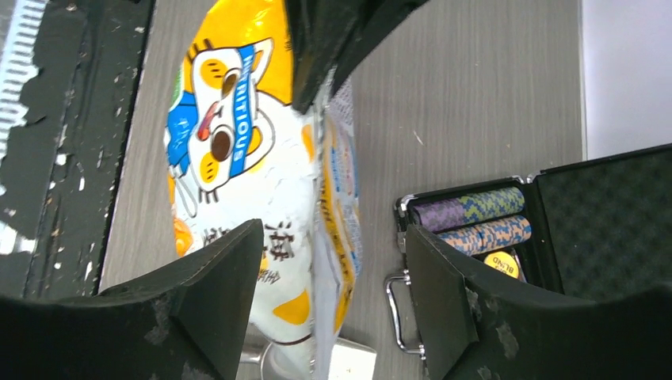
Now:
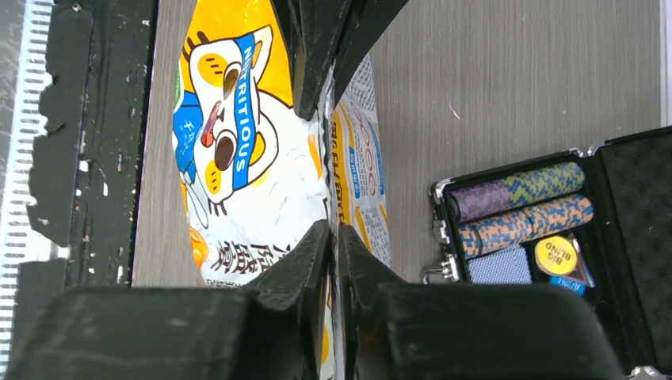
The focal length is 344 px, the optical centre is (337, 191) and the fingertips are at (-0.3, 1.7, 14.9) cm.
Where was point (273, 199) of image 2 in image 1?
[268, 182]
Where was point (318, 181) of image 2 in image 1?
[309, 164]
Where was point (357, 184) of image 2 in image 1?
[337, 180]
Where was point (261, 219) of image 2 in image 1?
[255, 201]
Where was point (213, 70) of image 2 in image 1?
[213, 74]
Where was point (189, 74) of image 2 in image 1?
[190, 76]
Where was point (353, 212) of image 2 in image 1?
[334, 203]
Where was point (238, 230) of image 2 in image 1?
[228, 216]
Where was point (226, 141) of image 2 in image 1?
[222, 135]
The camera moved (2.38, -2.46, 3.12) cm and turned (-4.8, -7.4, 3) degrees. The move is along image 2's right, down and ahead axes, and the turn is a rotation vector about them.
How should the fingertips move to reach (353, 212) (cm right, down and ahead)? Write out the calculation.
In image 1: (334, 203)
Lens distortion: small
Corrected for the turn = (334, 203) rotated by (4.8, 7.4, -3) degrees = (379, 173)
Parallax in y = 173 − 212 = -39 px
Pixels from centre = 173 − 191 = -18 px
Depth = (focal length × move down − pixels from centre × move ahead) ÷ parallax = (344 × (-2.46) − (-18) × 3.12) ÷ (-39) = (-846.24 − (-56.16)) ÷ (-39) = -790.08 ÷ (-39) = 20.3 cm
Right of the camera = (x − centre x) × depth ÷ focal length = (353 − 337) × 20.3 ÷ 344 = 0.9 cm
Down from the camera = (y − centre y) × depth ÷ focal length = (212 − 191) × 20.3 ÷ 344 = 1.2 cm
Offset = (right, down, depth) − fingertips = (0.9, 1.2, 20.3) − (-0.3, 1.7, 14.9) = (1.2, -0.5, 5.4) cm
Between the fingers? no
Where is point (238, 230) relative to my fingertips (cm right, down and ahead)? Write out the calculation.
In image 1: (228, 216)
Lens distortion: small
Corrected for the turn = (228, 216) rotated by (4.8, 7.4, -3) degrees = (276, 191)
Parallax in y = 191 − 230 = -39 px
Pixels from centre = 191 − 191 = 0 px
Depth = (focal length × move down − pixels from centre × move ahead) ÷ parallax = (344 × (-2.46) − 0 × 3.12) ÷ (-39) = (-846.24 − 0) ÷ (-39) = -846.24 ÷ (-39) = 21.7 cm
Right of the camera = (x − centre x) × depth ÷ focal length = (238 − 337) × 21.7 ÷ 344 = -6.2 cm
Down from the camera = (y − centre y) × depth ÷ focal length = (230 − 191) × 21.7 ÷ 344 = 2.5 cm
Offset = (right, down, depth) − fingertips = (-6.2, 2.5, 21.7) − (-0.3, 1.7, 14.9) = (-5.9, 0.8, 6.8) cm
Between the fingers? no
